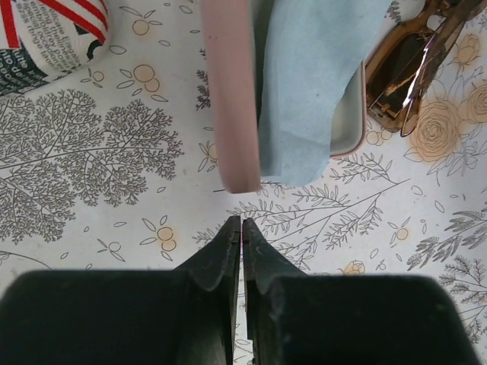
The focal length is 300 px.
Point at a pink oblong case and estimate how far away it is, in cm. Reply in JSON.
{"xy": [227, 32], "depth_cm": 9.3}
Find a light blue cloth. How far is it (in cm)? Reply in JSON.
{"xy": [320, 39], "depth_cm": 14.0}
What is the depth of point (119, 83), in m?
0.165
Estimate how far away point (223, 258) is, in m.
0.098
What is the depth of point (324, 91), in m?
0.147
